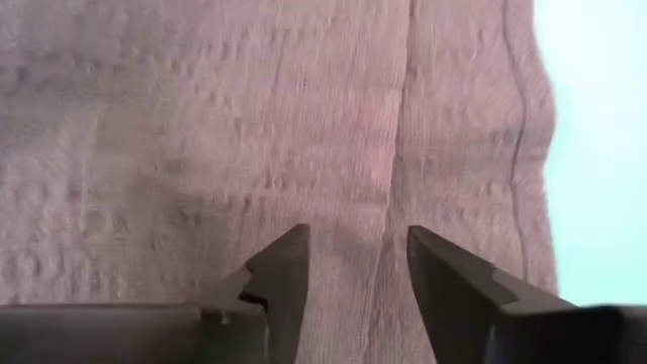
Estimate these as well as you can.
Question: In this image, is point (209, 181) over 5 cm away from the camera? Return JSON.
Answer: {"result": true}

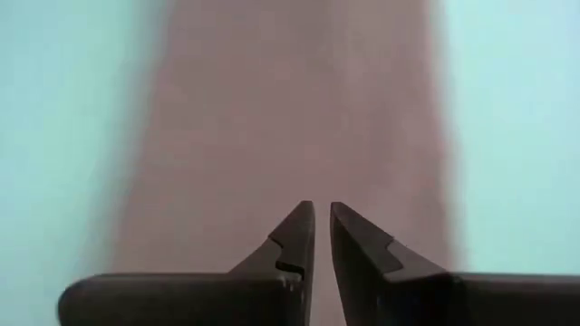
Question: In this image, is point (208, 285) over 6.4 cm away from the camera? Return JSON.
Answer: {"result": false}

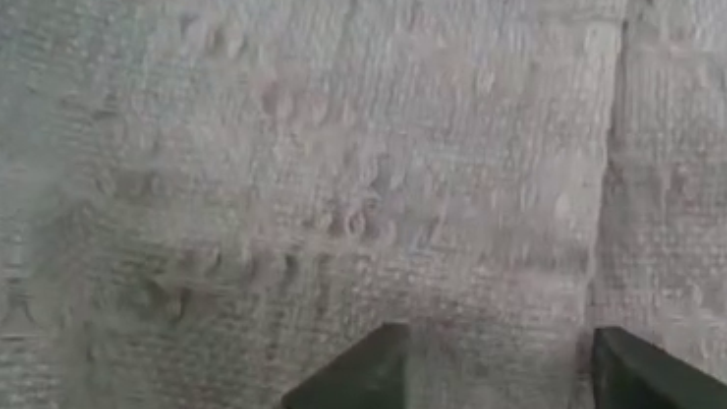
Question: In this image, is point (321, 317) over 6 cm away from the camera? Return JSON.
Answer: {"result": true}

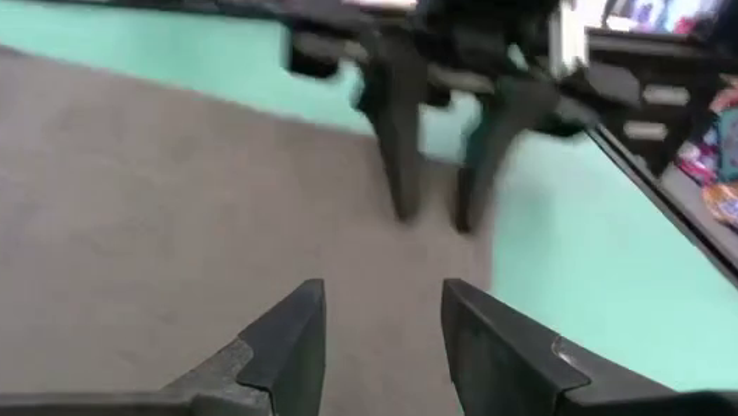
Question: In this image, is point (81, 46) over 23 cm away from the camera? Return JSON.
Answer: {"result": true}

